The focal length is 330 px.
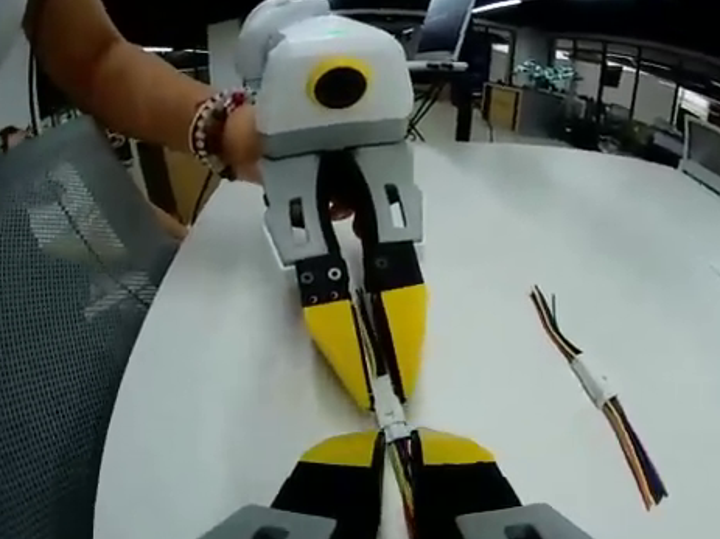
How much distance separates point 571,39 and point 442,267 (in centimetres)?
626.9

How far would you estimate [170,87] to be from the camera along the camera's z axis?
215 millimetres

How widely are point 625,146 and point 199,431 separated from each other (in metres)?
4.911

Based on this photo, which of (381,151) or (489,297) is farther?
(489,297)

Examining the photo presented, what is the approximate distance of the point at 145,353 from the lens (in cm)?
17.9

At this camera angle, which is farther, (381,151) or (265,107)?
(381,151)

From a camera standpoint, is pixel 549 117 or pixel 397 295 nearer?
pixel 397 295

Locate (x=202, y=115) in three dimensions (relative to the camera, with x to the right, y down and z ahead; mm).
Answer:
(-115, -112, 200)

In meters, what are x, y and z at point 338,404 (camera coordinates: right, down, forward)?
(-0.011, 0.065, 0.149)

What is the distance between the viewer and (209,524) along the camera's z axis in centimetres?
9.7

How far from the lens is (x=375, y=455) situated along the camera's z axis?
93 millimetres

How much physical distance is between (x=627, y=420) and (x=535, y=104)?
15.947 feet

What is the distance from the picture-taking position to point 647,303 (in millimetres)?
184

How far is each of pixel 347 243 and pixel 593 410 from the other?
216 mm

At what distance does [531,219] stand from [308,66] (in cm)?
26.6

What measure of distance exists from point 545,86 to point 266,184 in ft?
18.236

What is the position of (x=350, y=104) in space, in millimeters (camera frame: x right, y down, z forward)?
(-5, -74, 134)

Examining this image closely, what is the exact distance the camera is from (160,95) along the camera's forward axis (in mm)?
214

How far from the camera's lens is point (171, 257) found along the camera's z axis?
0.286 m

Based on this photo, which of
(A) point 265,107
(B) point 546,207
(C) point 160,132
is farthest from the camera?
(B) point 546,207

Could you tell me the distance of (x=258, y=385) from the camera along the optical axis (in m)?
0.159

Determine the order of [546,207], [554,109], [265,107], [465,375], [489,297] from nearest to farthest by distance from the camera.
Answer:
[265,107] < [465,375] < [489,297] < [546,207] < [554,109]

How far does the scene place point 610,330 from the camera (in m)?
0.169
